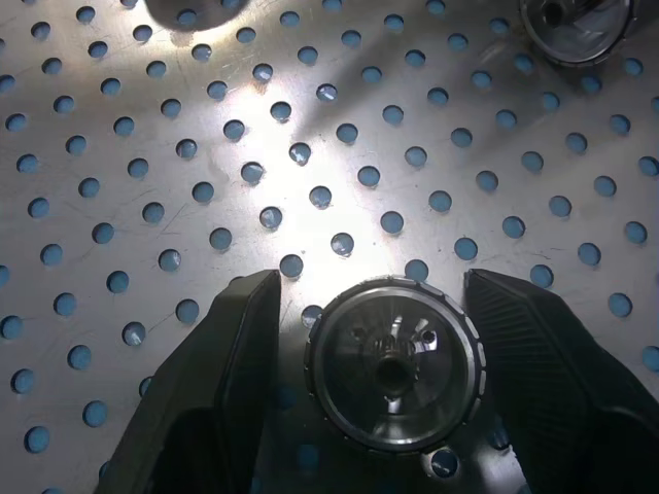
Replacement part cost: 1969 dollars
**Tell which is farther away: the surface at x=320, y=36 or the point seen at x=393, y=362.**
The surface at x=320, y=36.

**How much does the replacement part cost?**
The replacement part costs 1969 dollars.

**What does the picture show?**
A black two-jawed gripper is positioned around a shiny round object with a ridged rim, above a perforated metal surface.

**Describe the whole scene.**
A shiny metal sheet full of round holes fills the view, with bright light reflecting off it. Two black gripper jaws reach in from the bottom, with a round, glossy object with a notched rim between them. Part of another round, shiny object is visible in the top right corner.

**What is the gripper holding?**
A shiny round object with a ridged rim is between its jaws, though it's not clear whether they are gripping it firmly.

